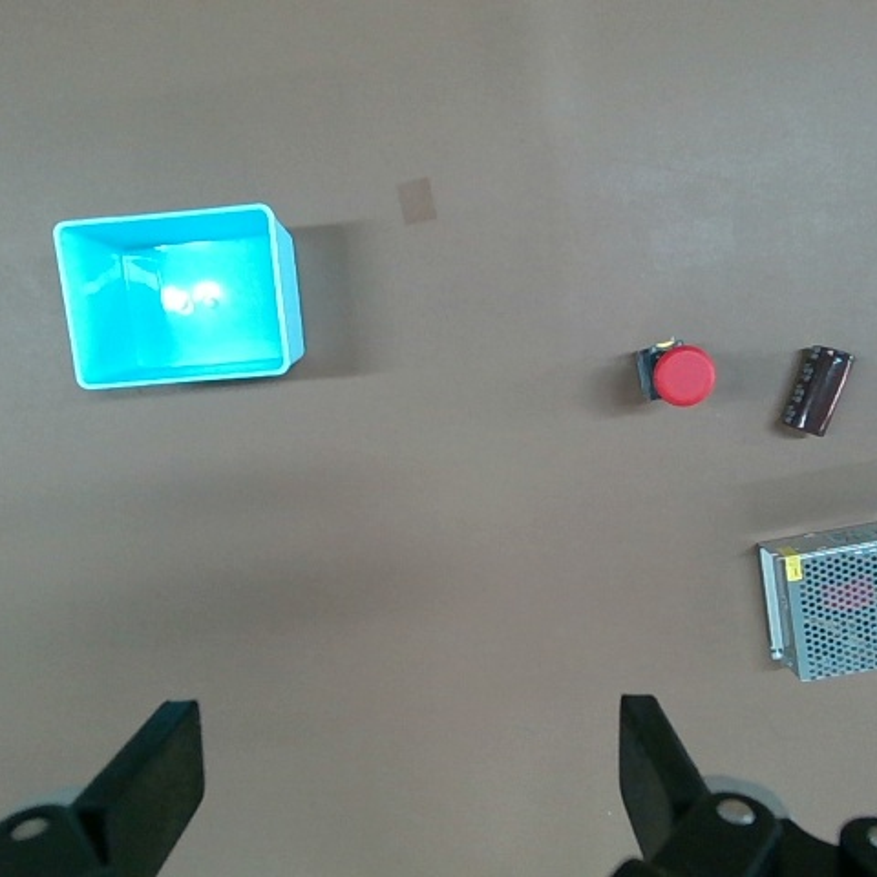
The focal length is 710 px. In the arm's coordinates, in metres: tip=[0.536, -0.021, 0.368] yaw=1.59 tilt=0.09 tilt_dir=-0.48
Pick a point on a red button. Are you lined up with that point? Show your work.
Red button: at (686, 373)
Going straight down, the gripper lands at: (468, 443)
Error right in the image ≈ 0.141 m
Error up in the image ≈ 0.056 m
Image right, in the arm's axes = (cos(yaw), sin(yaw)) = (cos(1.59), sin(1.59)) = (-0.019, 1.000)
Image up, in the arm's axes = (-sin(yaw), cos(yaw)) = (-1.000, -0.019)
Move = error right × image right + error up × image up = 0.141 × (-0.019, 1.000) + 0.056 × (-1.000, -0.019) = (-0.059, 0.140) m
Goal = tip + move = (0.536, -0.021) + (-0.059, 0.140) = (0.477, 0.119) m
Distance to move = √((-0.059)² + 0.140²) = 0.152 m
Lined up (within 0.02 m)? 0.152 ≥ 0.02, so no
